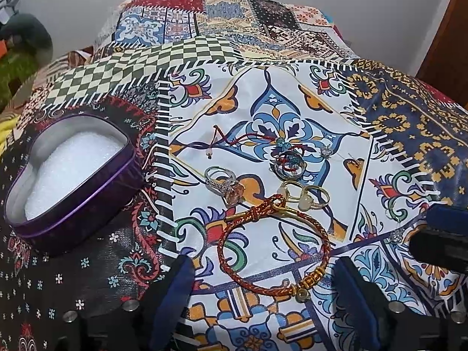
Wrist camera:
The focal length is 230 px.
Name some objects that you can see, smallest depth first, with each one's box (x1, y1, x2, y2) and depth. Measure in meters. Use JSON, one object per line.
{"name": "red braided bracelet", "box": [217, 194, 330, 302], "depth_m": 0.147}
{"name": "silver ring", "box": [204, 166, 245, 206], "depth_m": 0.149}
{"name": "gold ring", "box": [298, 185, 330, 211], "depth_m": 0.150}
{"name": "gold ring", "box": [277, 180, 304, 202], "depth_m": 0.155}
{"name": "silver ring", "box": [270, 150, 307, 181], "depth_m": 0.168}

